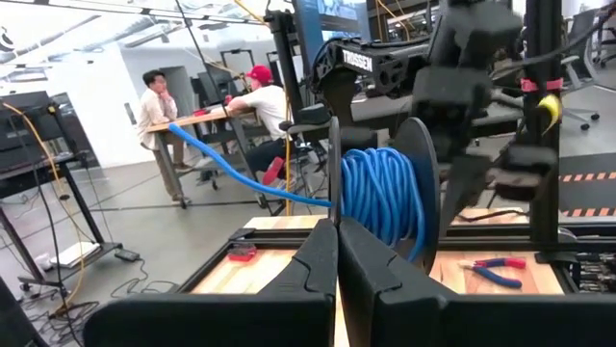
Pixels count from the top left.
Is point column 40, row 140 nearer than 3.2 m to the camera or not?
yes
Say whether point column 67, row 131 is located less than 5 m from the camera that shot this.
yes
From this vantage point, how far off is point column 572, row 194? A rough figure will do.
1.9 m
between point column 167, row 222 and point column 346, row 100 which is further from camera
point column 167, row 222
How far away does point column 56, row 134 sit from the point where this was shot? A rough figure will do.
2.3 m
Let me check the distance from point column 167, row 222 to point column 67, row 131. A rough figure will do.
1.4 m
Would you say point column 350, row 271 sits under 0.2 m away from the camera?
yes
